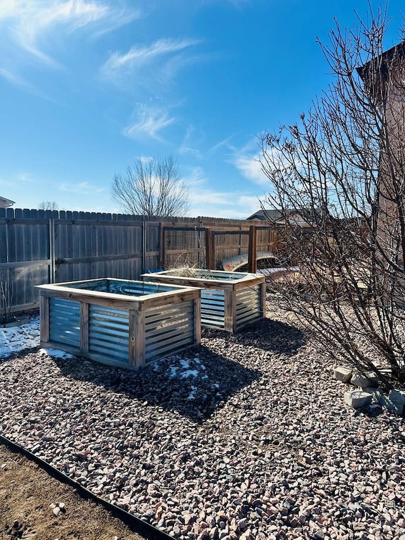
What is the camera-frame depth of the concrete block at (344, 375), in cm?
316.4
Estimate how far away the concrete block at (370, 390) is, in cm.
283.4
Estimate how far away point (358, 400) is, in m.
2.703
